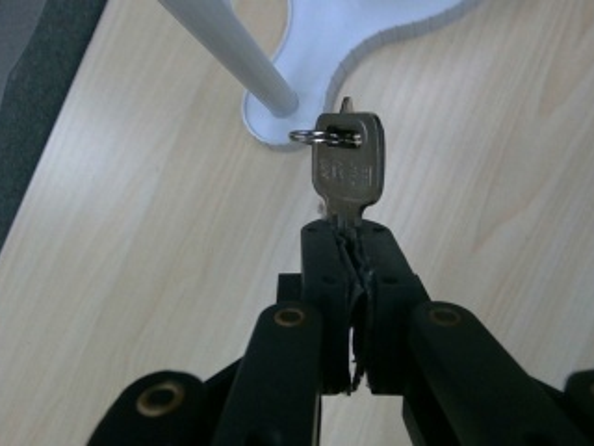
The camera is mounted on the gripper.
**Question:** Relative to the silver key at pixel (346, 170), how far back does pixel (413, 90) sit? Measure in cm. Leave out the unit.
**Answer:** 14.6

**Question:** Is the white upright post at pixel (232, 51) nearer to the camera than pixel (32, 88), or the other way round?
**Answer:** white upright post at pixel (232, 51)

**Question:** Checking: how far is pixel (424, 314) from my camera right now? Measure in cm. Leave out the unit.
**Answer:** 7.1

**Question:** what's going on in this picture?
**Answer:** A wrist-camera view looks down at black gripper fingers pinching a key with a small ring on it, with a pale base and post on the light wooden surface beyond.

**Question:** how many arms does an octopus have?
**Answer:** An octopus has eight arms.

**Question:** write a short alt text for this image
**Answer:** A black gripper holds a metal key over a wood-grain table near a white stand.

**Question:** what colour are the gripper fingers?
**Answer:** The gripper fingers are black.

